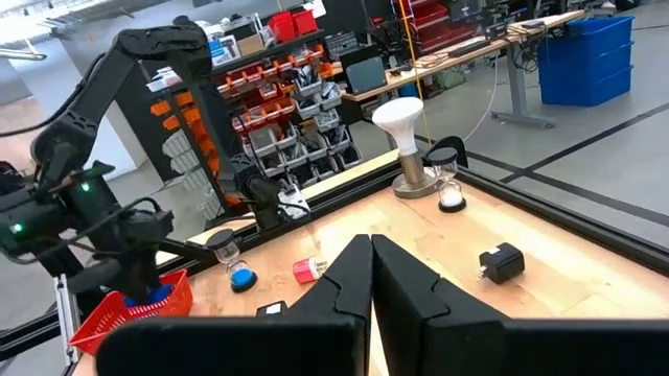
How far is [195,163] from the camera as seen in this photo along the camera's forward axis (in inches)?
109.82

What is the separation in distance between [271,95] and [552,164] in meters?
1.943

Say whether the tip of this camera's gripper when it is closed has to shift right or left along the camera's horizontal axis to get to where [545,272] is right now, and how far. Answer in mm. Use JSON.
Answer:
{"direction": "right", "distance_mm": 236}

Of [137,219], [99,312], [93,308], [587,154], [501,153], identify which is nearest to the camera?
[137,219]

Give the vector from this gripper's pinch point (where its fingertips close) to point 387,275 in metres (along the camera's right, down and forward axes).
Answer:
(0.002, 0.001, -0.029)

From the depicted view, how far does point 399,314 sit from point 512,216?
501 mm

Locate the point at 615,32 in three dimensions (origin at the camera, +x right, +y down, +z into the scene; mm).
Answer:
(2184, -1231, 2619)

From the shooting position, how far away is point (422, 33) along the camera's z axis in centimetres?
488.2

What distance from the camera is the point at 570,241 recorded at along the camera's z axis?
1.390 feet

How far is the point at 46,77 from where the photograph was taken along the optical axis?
4239mm

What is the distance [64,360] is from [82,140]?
1.247 ft

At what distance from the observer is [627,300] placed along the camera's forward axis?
0.332 m

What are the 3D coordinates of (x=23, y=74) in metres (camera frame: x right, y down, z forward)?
(-3.852, -1.435, 4.154)

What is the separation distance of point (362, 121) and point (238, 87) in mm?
2177

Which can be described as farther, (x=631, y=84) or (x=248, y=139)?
(x=631, y=84)

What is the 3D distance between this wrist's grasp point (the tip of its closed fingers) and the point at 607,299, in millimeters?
363

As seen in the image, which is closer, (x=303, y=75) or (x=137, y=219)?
(x=137, y=219)

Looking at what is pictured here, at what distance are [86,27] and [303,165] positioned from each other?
379.5cm

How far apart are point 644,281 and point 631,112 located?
9.631 feet

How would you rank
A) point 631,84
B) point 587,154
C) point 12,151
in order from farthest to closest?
point 12,151 > point 631,84 > point 587,154

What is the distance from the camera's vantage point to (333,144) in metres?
2.512

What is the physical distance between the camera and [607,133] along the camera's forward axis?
234.9cm

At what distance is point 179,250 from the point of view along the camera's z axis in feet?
2.116

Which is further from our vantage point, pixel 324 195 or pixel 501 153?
pixel 501 153

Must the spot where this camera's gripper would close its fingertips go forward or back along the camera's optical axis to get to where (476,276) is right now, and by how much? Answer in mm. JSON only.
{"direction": "forward", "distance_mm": 316}

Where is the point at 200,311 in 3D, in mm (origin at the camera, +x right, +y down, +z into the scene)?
(-220, 198, 550)

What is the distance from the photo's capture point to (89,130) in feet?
1.501
